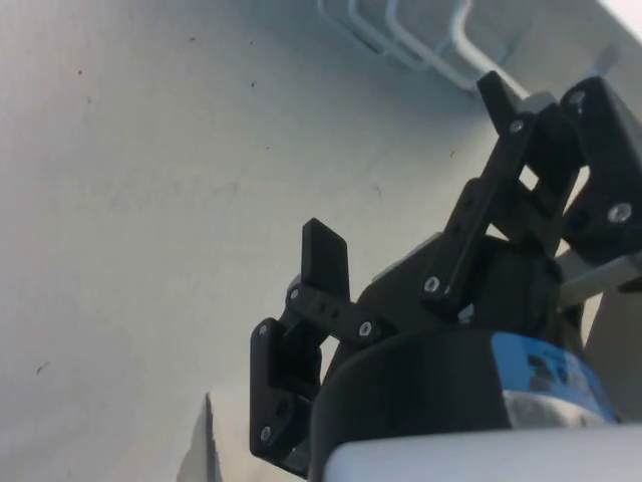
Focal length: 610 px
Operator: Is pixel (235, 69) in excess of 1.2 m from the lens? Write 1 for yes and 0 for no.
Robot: 0
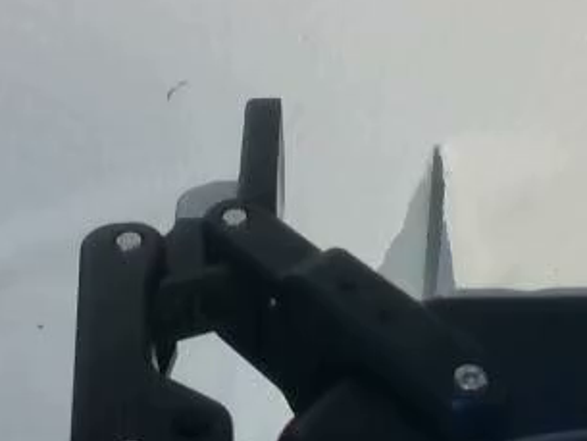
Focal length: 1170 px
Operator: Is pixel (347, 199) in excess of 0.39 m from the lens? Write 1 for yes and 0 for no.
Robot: 1
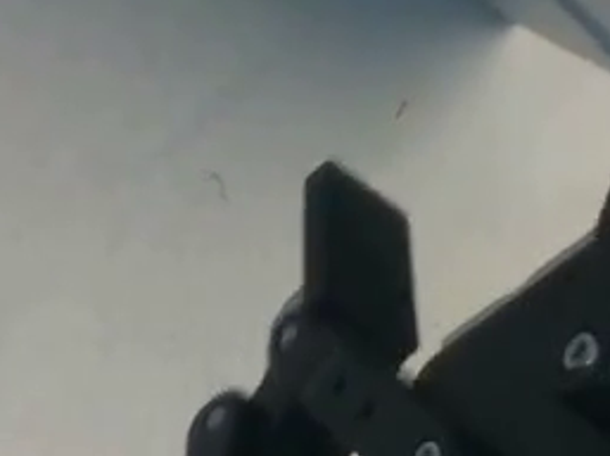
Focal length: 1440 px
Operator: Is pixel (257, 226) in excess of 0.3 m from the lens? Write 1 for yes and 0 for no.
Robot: 1
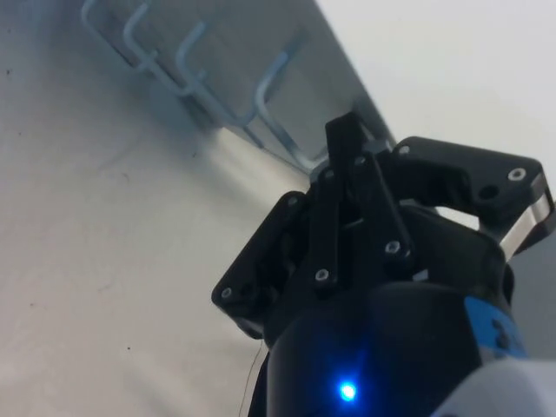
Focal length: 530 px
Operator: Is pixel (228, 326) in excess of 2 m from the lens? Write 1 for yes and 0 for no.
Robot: 0
